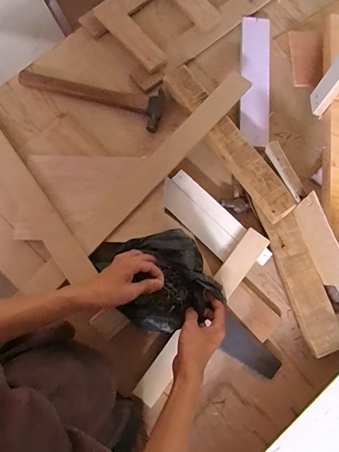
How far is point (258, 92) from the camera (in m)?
0.72
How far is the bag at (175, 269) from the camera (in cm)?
60.2
